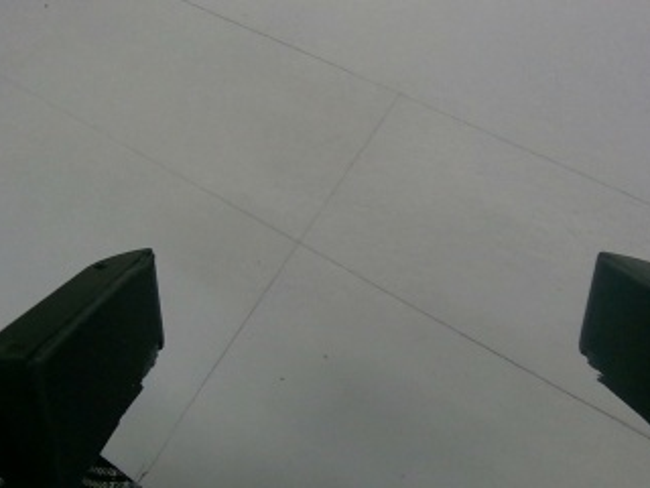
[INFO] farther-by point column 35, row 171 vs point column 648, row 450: 56 millimetres
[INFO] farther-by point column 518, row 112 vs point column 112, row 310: 136 millimetres
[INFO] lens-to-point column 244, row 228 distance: 194 millimetres
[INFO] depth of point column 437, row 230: 189 millimetres
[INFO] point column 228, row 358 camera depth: 173 millimetres
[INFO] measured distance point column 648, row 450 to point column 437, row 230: 109 millimetres
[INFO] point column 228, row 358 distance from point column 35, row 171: 134 millimetres
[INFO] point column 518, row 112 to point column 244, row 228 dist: 141 millimetres
